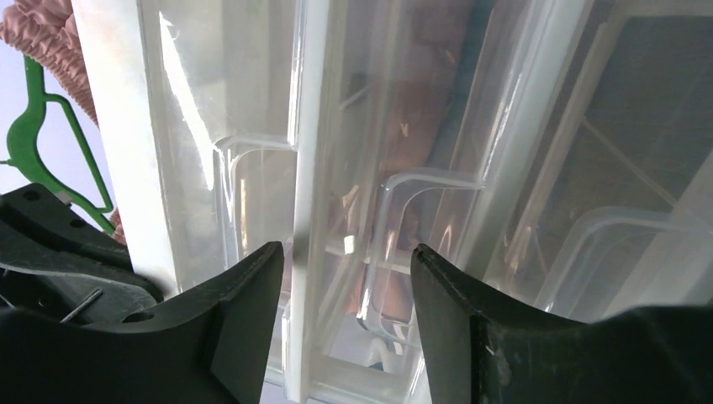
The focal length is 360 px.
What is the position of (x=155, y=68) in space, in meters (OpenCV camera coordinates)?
(-0.073, -0.051, 0.134)

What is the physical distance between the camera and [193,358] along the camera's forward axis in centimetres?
6.8

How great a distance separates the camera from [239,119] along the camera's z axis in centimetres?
14.9

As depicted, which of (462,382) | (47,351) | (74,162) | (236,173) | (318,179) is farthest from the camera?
(74,162)

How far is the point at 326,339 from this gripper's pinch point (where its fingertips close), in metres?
0.065

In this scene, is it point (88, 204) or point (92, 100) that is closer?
point (92, 100)

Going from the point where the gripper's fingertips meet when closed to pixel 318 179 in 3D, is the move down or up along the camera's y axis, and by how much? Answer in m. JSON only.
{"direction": "up", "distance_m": 0.028}

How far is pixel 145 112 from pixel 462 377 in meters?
0.142

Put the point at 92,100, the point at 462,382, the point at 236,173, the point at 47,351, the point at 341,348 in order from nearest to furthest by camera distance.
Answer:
the point at 47,351 < the point at 462,382 < the point at 236,173 < the point at 341,348 < the point at 92,100

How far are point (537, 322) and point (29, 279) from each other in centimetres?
24.8

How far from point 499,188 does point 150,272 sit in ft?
0.544

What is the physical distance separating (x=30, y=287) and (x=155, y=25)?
166mm

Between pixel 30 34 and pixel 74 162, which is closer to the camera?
pixel 30 34

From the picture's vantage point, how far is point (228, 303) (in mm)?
86

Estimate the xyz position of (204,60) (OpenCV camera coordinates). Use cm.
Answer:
(-5.5, -5.5, 13.5)

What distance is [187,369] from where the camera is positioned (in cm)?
6.5

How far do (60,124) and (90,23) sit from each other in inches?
11.16

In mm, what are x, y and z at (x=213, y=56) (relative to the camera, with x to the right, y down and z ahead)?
(-52, -56, 135)

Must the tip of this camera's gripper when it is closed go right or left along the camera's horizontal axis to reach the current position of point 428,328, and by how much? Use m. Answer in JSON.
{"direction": "right", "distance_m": 0.028}

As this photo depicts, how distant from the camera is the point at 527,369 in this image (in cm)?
5.4

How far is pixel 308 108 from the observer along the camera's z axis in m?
0.117

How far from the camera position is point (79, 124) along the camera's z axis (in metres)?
0.345

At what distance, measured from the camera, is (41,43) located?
276mm

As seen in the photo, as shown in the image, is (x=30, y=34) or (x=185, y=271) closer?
(x=185, y=271)

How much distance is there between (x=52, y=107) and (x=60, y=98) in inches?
0.57

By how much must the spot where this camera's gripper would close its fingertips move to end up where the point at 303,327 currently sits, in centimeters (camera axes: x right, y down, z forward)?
(-1.9, 3.7, 1.4)

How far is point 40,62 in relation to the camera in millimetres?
285
